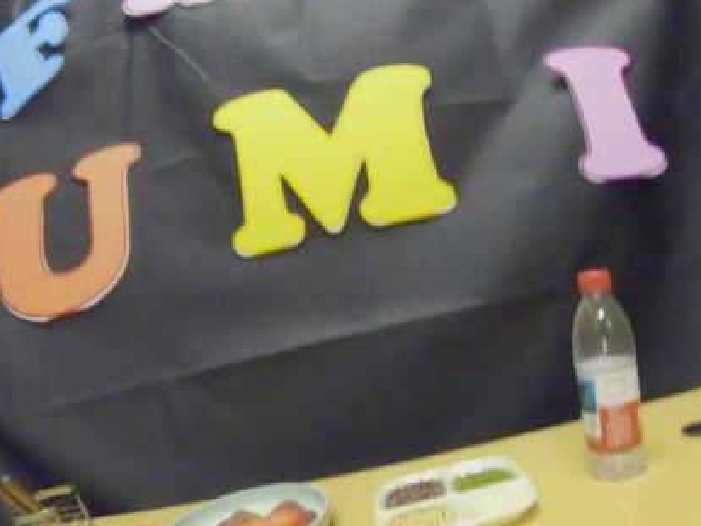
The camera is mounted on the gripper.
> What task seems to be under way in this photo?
No action is visible, so the photo doesn't show what task is being done.
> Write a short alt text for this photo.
Colourful letters hang on a black backdrop above a table holding a bottle and some dishes.
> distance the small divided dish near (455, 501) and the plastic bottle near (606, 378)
203 mm
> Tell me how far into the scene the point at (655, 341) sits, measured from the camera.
823 mm
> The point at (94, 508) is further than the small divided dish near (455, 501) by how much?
326 mm
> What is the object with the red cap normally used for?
It is normally used to hold and pour a drink.
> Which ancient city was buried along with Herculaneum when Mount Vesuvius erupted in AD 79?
Pompeii
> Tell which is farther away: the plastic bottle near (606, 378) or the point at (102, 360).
the point at (102, 360)
